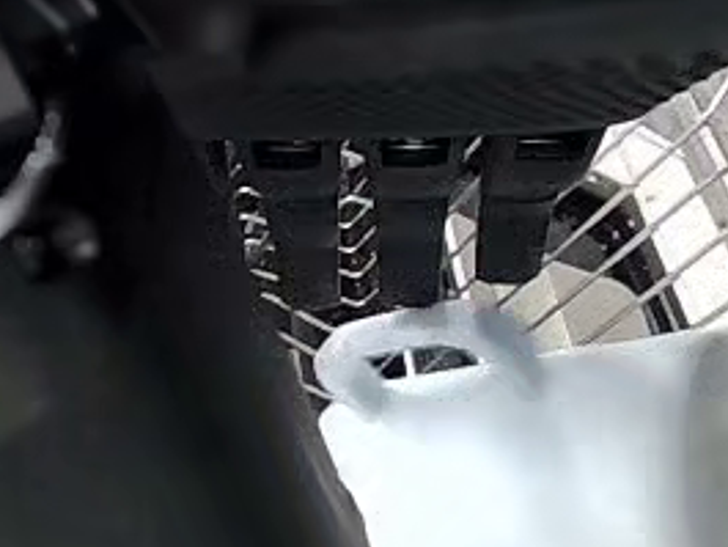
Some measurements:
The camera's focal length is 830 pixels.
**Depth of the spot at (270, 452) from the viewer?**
2.6in

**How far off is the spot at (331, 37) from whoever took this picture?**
2.4in

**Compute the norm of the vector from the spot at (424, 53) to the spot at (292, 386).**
1.1in

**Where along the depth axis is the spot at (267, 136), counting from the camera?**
3.2in

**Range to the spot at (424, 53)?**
2.5in

